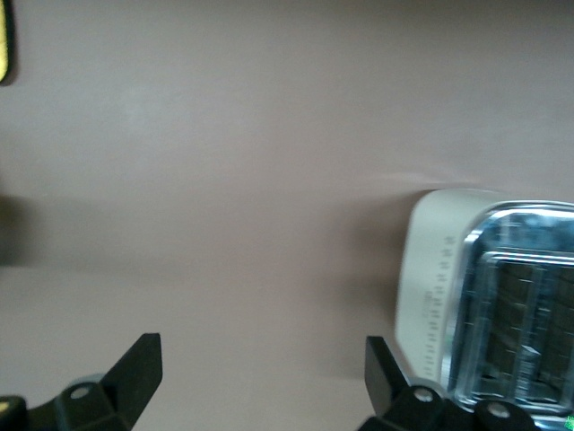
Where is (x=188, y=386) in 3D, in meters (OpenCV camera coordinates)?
(-0.157, 0.265, 0.539)

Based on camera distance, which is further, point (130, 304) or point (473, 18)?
point (130, 304)

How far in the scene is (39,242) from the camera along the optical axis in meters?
0.511

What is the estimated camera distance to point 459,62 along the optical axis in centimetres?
45.9

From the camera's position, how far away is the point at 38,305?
0.526 metres

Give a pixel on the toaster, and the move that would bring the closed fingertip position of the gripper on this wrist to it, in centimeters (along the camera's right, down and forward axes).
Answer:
(484,305), offset (19.3, 2.3, 15.6)

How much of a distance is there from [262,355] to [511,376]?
0.326m

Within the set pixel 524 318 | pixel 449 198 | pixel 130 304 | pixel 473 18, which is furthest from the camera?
pixel 130 304

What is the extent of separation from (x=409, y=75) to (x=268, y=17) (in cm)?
20.3

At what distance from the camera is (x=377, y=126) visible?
47.4 centimetres

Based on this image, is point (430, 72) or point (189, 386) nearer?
point (430, 72)

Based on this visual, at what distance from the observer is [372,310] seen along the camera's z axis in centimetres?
51.3

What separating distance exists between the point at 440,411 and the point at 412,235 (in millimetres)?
385

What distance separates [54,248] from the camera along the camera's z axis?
1.680 ft

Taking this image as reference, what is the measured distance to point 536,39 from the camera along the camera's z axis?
0.452m

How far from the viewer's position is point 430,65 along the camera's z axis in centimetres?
46.0

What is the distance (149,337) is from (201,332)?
0.409 meters

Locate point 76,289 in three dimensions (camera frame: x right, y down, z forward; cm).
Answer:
(-32.2, 11.0, 52.1)
